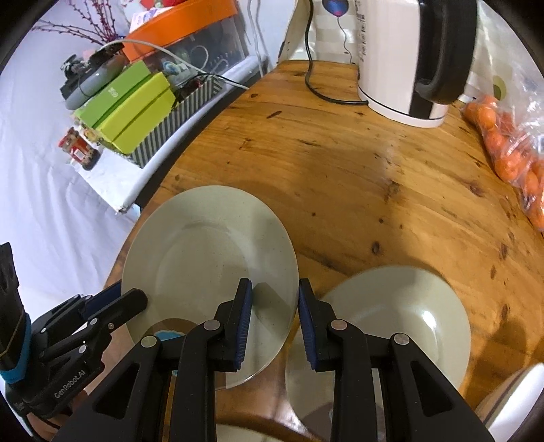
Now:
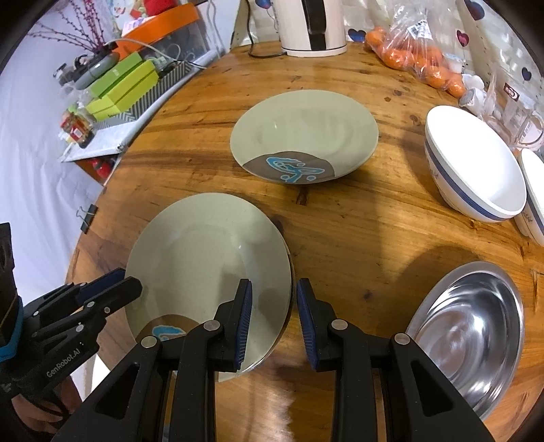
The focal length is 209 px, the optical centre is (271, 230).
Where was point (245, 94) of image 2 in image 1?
[308, 204]
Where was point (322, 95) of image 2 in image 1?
[432, 286]
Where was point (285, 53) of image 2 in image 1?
[365, 103]
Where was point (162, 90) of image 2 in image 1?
[178, 122]
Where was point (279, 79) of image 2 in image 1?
[364, 180]
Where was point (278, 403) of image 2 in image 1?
out of view
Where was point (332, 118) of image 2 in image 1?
[428, 338]
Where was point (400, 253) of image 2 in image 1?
out of view
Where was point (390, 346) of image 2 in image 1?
on the gripper
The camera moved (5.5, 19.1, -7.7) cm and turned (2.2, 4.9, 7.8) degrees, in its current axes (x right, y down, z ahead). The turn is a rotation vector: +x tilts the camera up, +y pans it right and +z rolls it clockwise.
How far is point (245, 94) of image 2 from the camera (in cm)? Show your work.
In image 1: (308, 204)
Lens distortion: too large to triangulate
Depth ≈ 27.1 cm
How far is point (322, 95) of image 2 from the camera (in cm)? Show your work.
In image 1: (432, 286)
Lens distortion: too large to triangulate
Depth ≈ 20.5 cm
